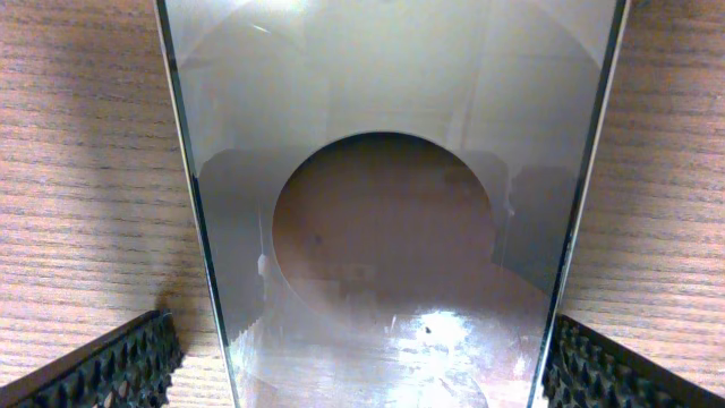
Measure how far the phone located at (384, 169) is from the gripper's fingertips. 4.7 centimeters.
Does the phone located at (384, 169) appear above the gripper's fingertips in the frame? Yes.
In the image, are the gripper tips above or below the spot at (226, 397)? Above.
